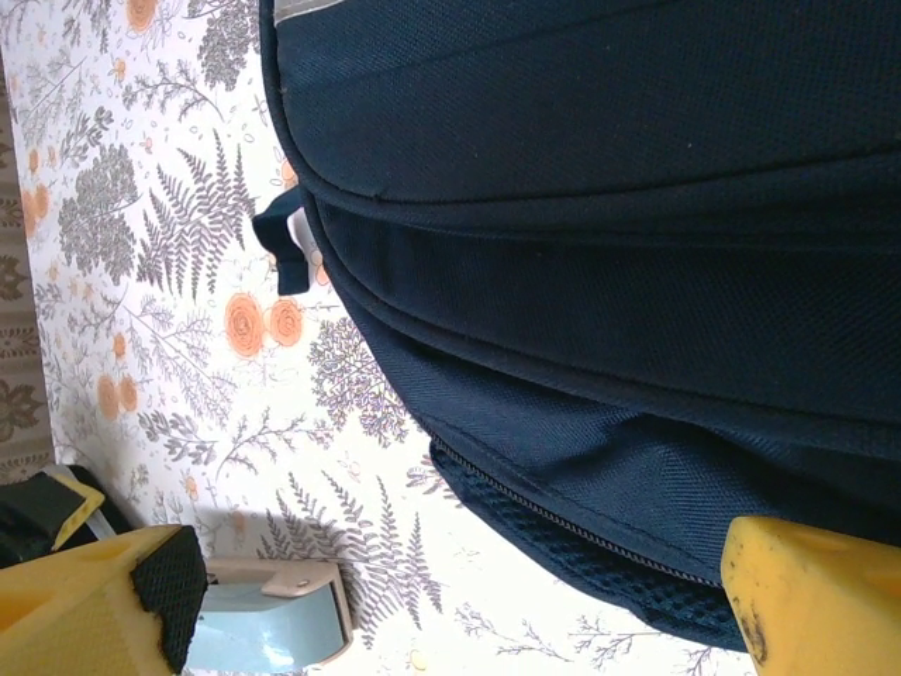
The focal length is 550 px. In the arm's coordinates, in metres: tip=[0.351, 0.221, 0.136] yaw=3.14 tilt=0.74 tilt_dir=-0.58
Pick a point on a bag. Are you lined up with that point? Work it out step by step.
Bag: pixel (606, 240)
Where the gripper would land if lowered straight down: (585, 471)
Error right in the image: about 0.016 m
Error up in the image: about 0.053 m
Image right, in the arm's axes = (cos(yaw), sin(yaw)) = (cos(3.14), sin(3.14)) = (-1.000, 0.002)
Image up, in the arm's axes = (-sin(yaw), cos(yaw)) = (-0.002, -1.000)
Move = error right * image right + error up * image up = 0.016 * (-1.000, 0.002) + 0.053 * (-0.002, -1.000) = (-0.016, -0.053) m
Target = tip + move = (0.351, 0.221) + (-0.016, -0.053) = (0.335, 0.168) m
Distance to move = sqrt((-0.016)^2 + (-0.053)^2) = 0.055 m
Lined up (within 0.02 m)? 0.055 >= 0.02, so no
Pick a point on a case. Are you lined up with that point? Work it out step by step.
Case: pixel (268, 627)
Where the gripper would land if lowered straight down: (585, 471)
Error right in the image: about -0.176 m
Error up in the image: about -0.114 m
Image right, in the arm's axes = (cos(yaw), sin(yaw)) = (cos(3.14), sin(3.14)) = (-1.000, 0.002)
Image up, in the arm's axes = (-sin(yaw), cos(yaw)) = (-0.002, -1.000)
Move = error right * image right + error up * image up = -0.176 * (-1.000, 0.002) + (-0.114) * (-0.002, -1.000) = (0.176, 0.114) m
Target = tip + move = (0.351, 0.221) + (0.176, 0.114) = (0.527, 0.335) m
Distance to move = sqrt(0.176^2 + 0.114^2) = 0.210 m
Lined up (within 0.02 m)? 0.210 >= 0.02, so no
